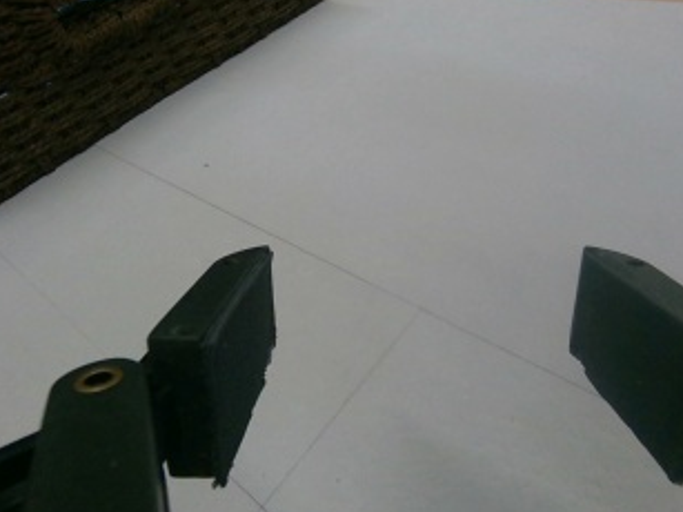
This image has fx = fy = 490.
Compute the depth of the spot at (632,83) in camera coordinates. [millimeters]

260

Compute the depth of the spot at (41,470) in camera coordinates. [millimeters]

53

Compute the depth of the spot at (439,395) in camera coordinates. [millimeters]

170

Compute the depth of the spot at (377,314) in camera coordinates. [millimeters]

200

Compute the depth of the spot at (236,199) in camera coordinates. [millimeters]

277

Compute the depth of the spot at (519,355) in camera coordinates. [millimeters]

172

